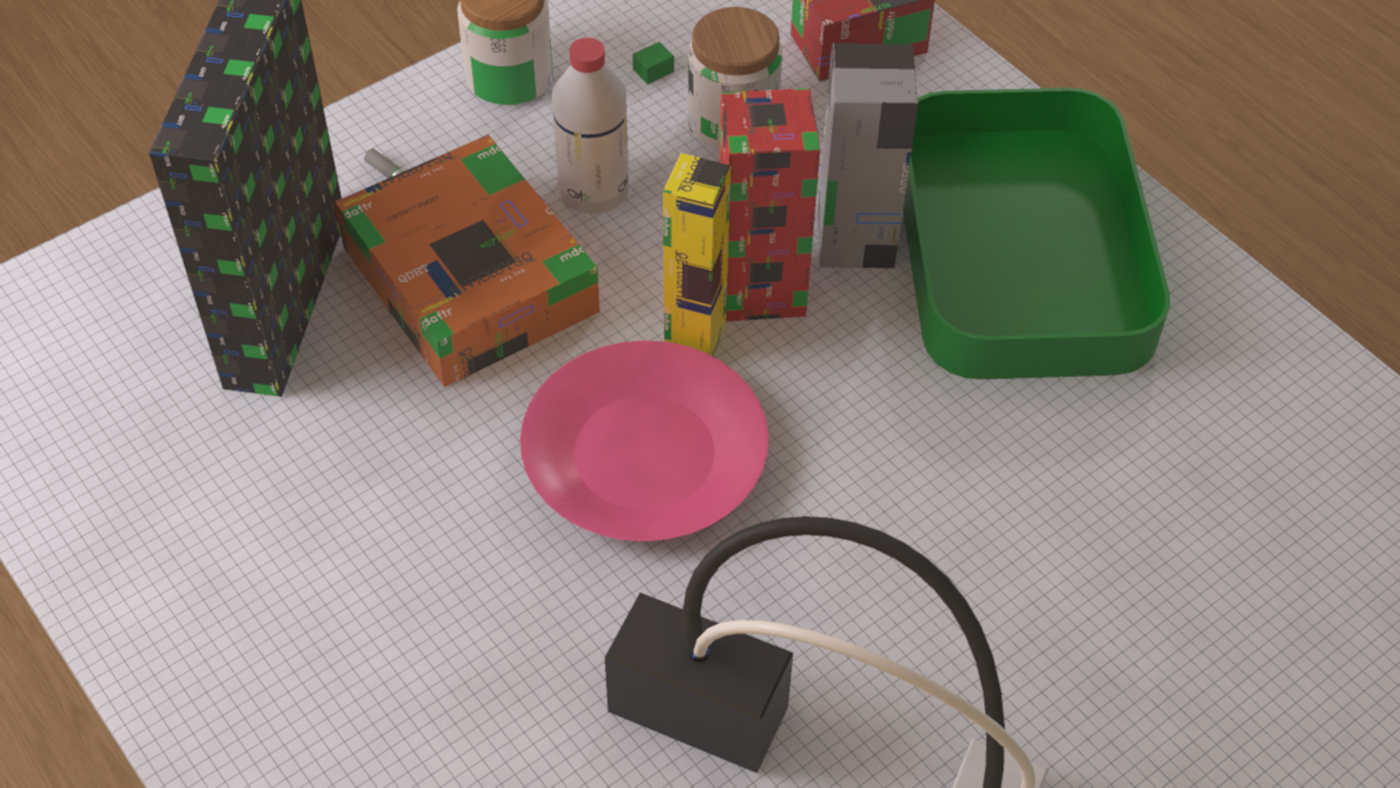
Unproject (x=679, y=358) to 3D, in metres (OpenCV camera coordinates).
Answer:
(-0.017, -0.030, 1.580)

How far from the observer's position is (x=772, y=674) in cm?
132.4

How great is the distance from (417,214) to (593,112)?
6.90 inches

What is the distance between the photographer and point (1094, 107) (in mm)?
1740

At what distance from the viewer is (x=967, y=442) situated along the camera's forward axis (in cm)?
155.5

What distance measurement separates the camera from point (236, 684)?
1.411m

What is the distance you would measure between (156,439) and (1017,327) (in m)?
0.732

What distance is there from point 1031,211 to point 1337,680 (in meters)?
0.511

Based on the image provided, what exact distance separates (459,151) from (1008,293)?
1.641ft

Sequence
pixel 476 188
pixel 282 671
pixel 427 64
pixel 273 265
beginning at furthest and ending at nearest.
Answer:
pixel 427 64 > pixel 476 188 > pixel 273 265 > pixel 282 671

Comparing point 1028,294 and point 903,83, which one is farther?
point 1028,294

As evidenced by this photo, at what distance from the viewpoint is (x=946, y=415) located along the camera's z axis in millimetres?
1571

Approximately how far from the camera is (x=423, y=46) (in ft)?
9.732

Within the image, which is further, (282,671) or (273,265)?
(273,265)

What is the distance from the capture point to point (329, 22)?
9.836 ft

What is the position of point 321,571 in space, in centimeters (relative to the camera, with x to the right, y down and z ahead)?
(-29.6, 13.9, 147.2)

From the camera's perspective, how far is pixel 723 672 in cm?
132.4

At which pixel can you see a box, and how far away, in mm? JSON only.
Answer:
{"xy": [468, 259], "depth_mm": 1590}
